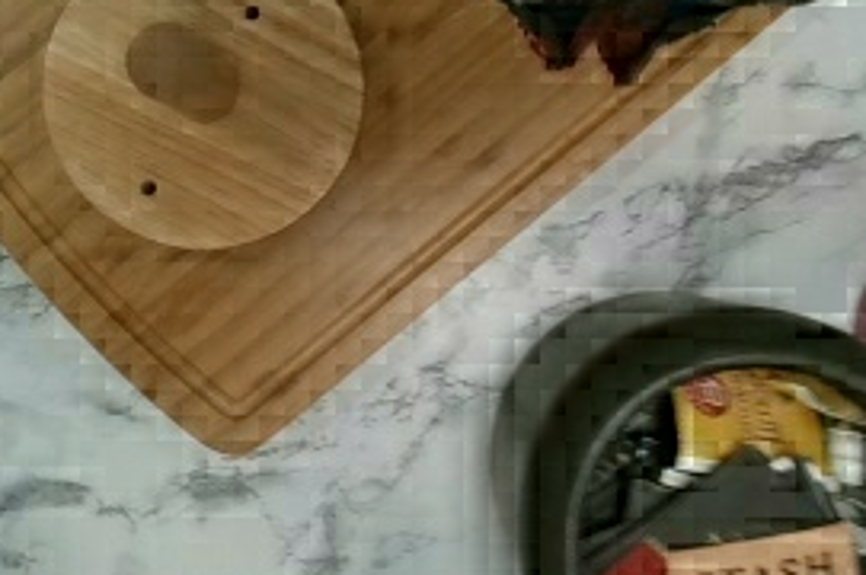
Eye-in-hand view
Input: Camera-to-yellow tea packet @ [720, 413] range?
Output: Around 353 mm
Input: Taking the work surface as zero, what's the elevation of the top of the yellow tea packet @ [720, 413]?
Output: Around 133 mm
